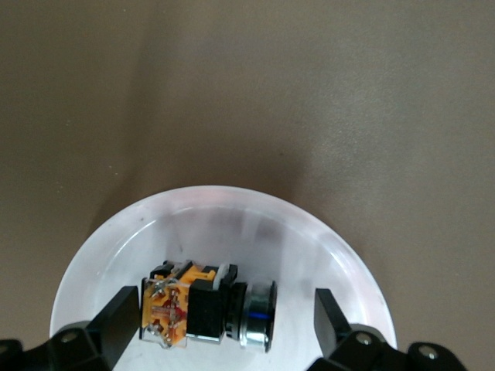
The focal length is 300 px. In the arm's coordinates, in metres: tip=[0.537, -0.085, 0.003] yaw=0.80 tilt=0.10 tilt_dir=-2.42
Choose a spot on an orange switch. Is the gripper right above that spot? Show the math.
Orange switch: at (201, 309)
Where the gripper would land: (229, 295)
Error right in the image ≈ -0.009 m
Error up in the image ≈ 0.005 m (measured parallel to the ground, though from here the point appears below the landing spot)
Image right, in the arm's axes = (cos(yaw), sin(yaw)) = (cos(0.80), sin(0.80)) = (0.697, 0.717)
Image up, in the arm's axes = (-sin(yaw), cos(yaw)) = (-0.717, 0.697)
Move = error right * image right + error up * image up = -0.009 * (0.697, 0.717) + 0.005 * (-0.717, 0.697) = (-0.010, -0.003) m
New position = tip + move = (0.537, -0.085) + (-0.010, -0.003) = (0.527, -0.088) m
Length of the move = sqrt((-0.010)^2 + (-0.003)^2) = 0.010 m
Lined up (within 0.02 m)? 0.010 < 0.02, so yes
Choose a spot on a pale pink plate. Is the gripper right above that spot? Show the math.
Pale pink plate: at (232, 202)
Where the gripper would land: (229, 295)
Error right in the image ≈ 0.002 m
Error up in the image ≈ 0.052 m
Image right, in the arm's axes = (cos(yaw), sin(yaw)) = (cos(0.80), sin(0.80)) = (0.697, 0.717)
Image up, in the arm's axes = (-sin(yaw), cos(yaw)) = (-0.717, 0.697)
Move = error right * image right + error up * image up = 0.002 * (0.697, 0.717) + 0.052 * (-0.717, 0.697) = (-0.036, 0.038) m
New position = tip + move = (0.537, -0.085) + (-0.036, 0.038) = (0.501, -0.047) m
Length of the move = sqrt((-0.036)^2 + 0.038^2) = 0.052 m
Lined up (within 0.02 m)? 0.052 >= 0.02, so no
